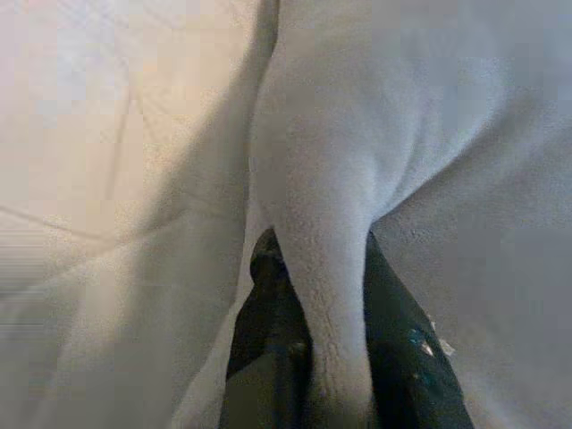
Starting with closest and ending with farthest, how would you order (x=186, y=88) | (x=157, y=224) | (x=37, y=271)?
1. (x=37, y=271)
2. (x=157, y=224)
3. (x=186, y=88)

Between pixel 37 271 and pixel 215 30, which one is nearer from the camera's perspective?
pixel 37 271

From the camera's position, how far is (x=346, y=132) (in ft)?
0.24

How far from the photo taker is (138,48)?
157mm

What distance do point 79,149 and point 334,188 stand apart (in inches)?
4.21

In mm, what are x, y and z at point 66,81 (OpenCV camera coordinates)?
(-83, -50, 134)

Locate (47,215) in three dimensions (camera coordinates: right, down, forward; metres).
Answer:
(-0.078, 0.000, 0.117)

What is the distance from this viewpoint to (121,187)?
13.4cm

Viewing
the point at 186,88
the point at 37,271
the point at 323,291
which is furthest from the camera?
the point at 186,88

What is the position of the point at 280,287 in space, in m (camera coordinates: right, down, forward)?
(-0.002, 0.012, 0.063)

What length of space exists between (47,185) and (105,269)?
3.4 cm

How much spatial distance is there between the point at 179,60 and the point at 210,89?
1.9 centimetres

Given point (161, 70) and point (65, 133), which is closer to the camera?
point (65, 133)

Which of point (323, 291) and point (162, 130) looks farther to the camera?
point (162, 130)

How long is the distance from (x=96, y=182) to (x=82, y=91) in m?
0.04

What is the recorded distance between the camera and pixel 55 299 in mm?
114

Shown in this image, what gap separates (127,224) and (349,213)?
94 millimetres

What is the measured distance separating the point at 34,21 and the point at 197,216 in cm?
9.4

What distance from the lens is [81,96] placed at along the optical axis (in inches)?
5.36

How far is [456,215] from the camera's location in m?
0.10

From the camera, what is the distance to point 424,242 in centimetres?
9.6

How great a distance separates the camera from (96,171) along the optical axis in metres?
0.13

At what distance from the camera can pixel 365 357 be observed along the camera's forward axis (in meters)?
0.06
